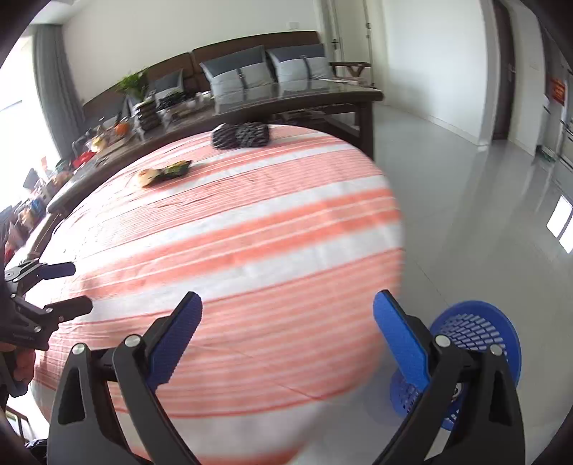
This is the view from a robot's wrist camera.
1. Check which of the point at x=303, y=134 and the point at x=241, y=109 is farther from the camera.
the point at x=241, y=109
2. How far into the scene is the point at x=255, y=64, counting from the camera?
1.536 m
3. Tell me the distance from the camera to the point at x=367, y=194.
0.218 m
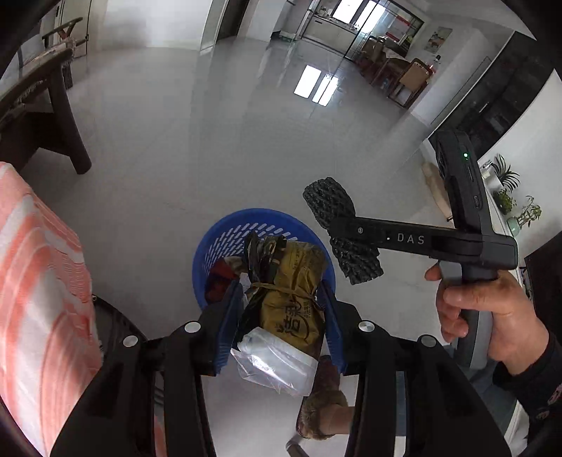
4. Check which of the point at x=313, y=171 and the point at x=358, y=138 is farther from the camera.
the point at x=358, y=138
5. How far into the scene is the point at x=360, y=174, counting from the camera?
1.070 m
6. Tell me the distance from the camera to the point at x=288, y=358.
0.085 m
